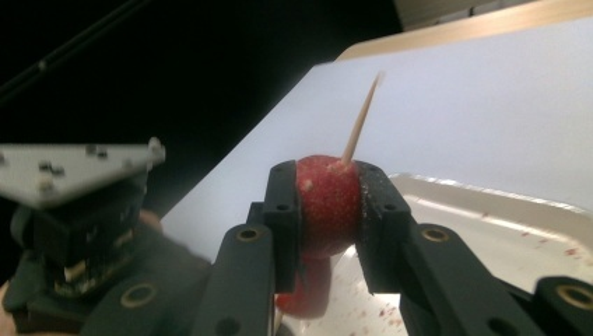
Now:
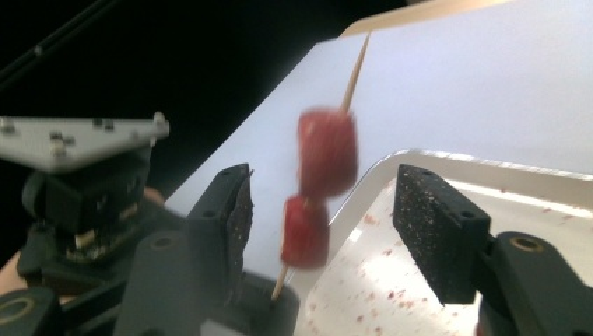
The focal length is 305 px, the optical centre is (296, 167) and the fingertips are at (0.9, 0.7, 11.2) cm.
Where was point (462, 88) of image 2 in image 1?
[451, 116]
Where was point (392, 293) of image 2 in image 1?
[382, 311]
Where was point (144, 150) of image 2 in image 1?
[140, 176]
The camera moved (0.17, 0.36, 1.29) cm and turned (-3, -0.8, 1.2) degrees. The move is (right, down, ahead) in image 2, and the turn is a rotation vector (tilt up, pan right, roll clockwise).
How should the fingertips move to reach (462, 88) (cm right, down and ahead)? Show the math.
In image 1: (451, 116)
Lens distortion: small
Corrected for the turn = (451, 116) rotated by (3, 0.8, -1.2) degrees = (457, 96)
Parallax in y = 96 − 88 = 8 px, too small to triangulate
Depth ≈ 26.5 cm
Right of the camera ≈ 14.6 cm
Down from the camera ≈ -6.9 cm
Offset = (right, down, depth) − fingertips = (14.6, -6.9, 26.5) − (0.9, 0.7, 11.2) = (13.7, -7.6, 15.3) cm
Would closing now pinch that exact spot? no
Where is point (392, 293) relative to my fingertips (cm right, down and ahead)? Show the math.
In image 1: (382, 311)
Lens distortion: small
Corrected for the turn = (382, 311) rotated by (3, 0.8, -1.2) degrees = (387, 291)
Parallax in x = 387 − 392 = -5 px, too small to triangulate
Depth ≈ 17.6 cm
Right of the camera = (x − centre x) × depth ÷ focal length = (392 − 296) × 17.6 ÷ 305 = 5.5 cm
Down from the camera = (y − centre y) × depth ÷ focal length = (293 − 167) × 17.6 ÷ 305 = 7.3 cm
Offset = (right, down, depth) − fingertips = (5.5, 7.3, 17.6) − (0.9, 0.7, 11.2) = (4.6, 6.6, 6.4) cm
Would closing now pinch that exact spot? no
